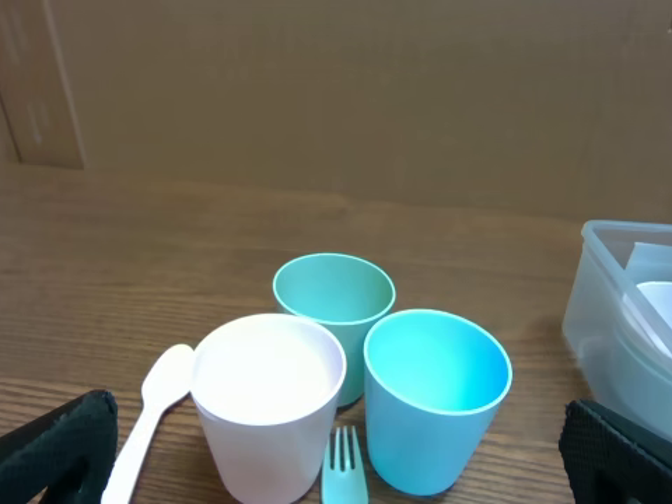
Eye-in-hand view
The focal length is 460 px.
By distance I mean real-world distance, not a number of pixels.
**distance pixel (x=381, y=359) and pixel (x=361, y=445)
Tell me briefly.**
Straight line: 61 millimeters.

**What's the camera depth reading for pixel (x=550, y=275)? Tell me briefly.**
472 millimeters, roughly.

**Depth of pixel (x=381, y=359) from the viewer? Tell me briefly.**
267 millimeters.

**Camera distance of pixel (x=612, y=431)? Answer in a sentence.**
It's 78 millimeters away.

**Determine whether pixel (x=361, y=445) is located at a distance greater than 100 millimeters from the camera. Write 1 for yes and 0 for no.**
1

